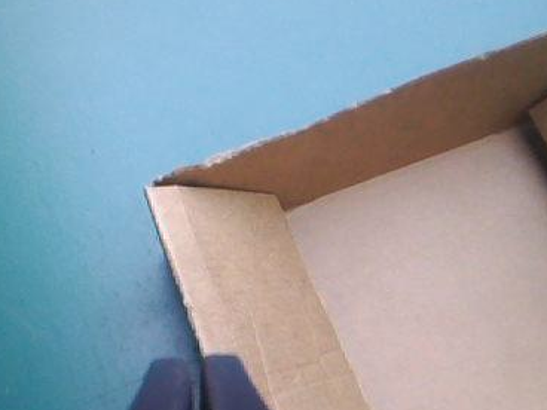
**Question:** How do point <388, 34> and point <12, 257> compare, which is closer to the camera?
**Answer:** Point <12, 257>.

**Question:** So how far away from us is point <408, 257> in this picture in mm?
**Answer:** 432 mm.

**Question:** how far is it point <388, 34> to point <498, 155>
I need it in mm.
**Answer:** 106 mm.

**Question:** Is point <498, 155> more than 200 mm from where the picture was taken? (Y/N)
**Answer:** Y.

